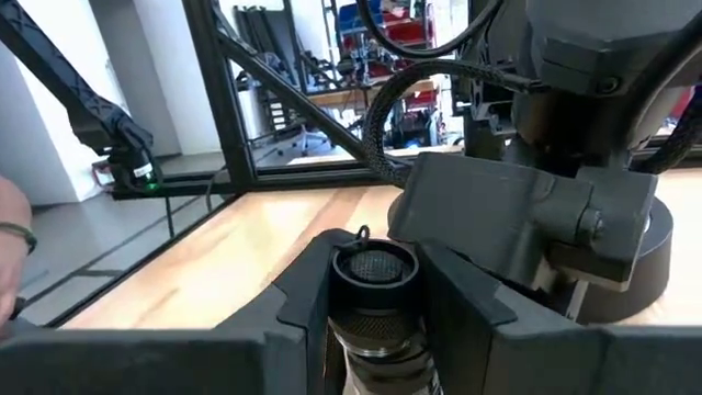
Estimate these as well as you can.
| farther of the spot at (609, 135) and the spot at (438, 258) | spot at (609, 135) |
| distance the spot at (404, 342) to the spot at (438, 258) (mm) | 25 |
| the spot at (392, 291) z-depth (mm) | 89 |
| far object the spot at (180, 239) vs the spot at (445, 261) | spot at (180, 239) |
